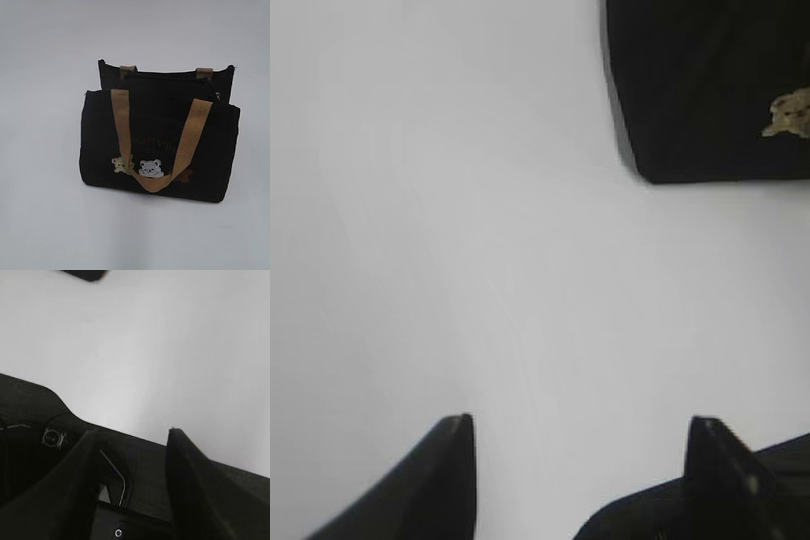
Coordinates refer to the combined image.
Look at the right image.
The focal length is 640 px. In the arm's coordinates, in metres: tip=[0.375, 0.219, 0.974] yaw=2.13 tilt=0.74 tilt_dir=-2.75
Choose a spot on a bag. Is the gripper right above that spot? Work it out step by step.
Bag: at (726, 92)
Spot straight below the gripper: (514, 510)
Gap right in the image ≈ 0.086 m
Gap up in the image ≈ 0.182 m
Image right, in the arm's axes = (cos(yaw), sin(yaw)) = (cos(2.13), sin(2.13)) = (-0.531, 0.848)
Image up, in the arm's axes = (-sin(yaw), cos(yaw)) = (-0.848, -0.531)
Move = gap right × image right + gap up × image up = 0.086 × (-0.531, 0.848) + 0.182 × (-0.848, -0.531) = (-0.200, -0.024) m
New position = tip + move = (0.375, 0.219) + (-0.200, -0.024) = (0.175, 0.195) m
Length of the move = √((-0.200)² + (-0.024)²) = 0.201 m
Lined up (within 0.02 m)? 0.201 ≥ 0.02, so no
